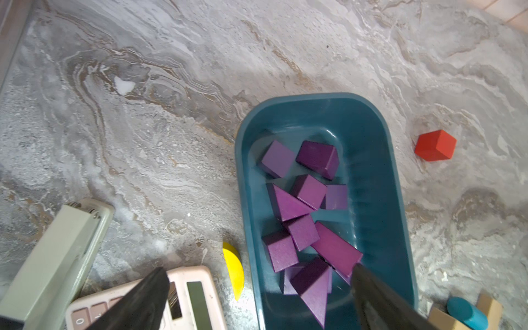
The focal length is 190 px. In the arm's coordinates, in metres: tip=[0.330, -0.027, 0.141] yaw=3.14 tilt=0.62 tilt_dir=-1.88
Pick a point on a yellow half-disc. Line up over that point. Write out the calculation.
Yellow half-disc: pixel (231, 256)
Spot straight below the gripper: (244, 242)
Offset right in the picture ≈ -0.007 m
Offset up in the picture ≈ -0.023 m
Picture right, in the arm's axes = (cos(yaw), sin(yaw)) = (cos(3.14), sin(3.14)) = (-1.000, 0.002)
Picture up, in the arm's axes = (-sin(yaw), cos(yaw)) = (-0.002, -1.000)
Move = offset right × picture right + offset up × picture up = -0.007 × (-1.000, 0.002) + (-0.023) × (-0.002, -1.000) = (0.007, 0.023) m
New position = tip + move = (0.330, -0.027) + (0.007, 0.023) = (0.337, -0.004) m
Length of the move = √(0.007² + 0.023²) = 0.024 m
Lined up to begin with (within 0.02 m)? 0.024 ≥ 0.02, so no
